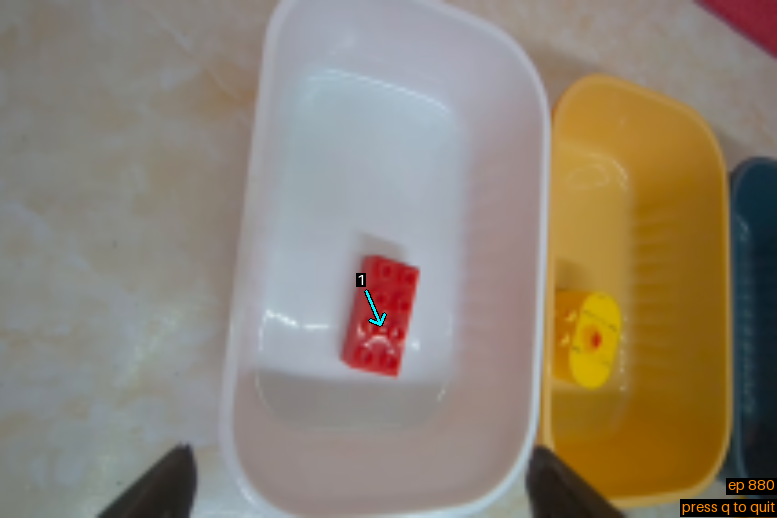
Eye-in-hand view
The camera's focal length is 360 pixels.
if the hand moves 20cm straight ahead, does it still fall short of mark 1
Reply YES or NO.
NO.

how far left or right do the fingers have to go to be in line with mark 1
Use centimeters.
Right by 1.4cm.

